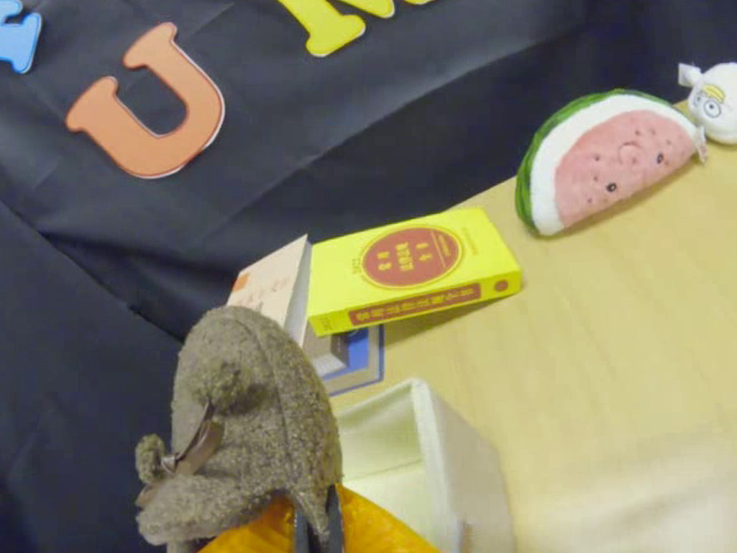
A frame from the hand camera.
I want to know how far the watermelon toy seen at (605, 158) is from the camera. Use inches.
approximately 17.3 inches
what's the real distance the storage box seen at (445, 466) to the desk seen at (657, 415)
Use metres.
approximately 0.215 metres
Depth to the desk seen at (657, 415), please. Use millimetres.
approximately 273 millimetres
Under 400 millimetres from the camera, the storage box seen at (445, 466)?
yes
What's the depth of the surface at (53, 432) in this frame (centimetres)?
approximately 63.0 centimetres
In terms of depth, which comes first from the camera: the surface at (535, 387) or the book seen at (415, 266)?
the surface at (535, 387)
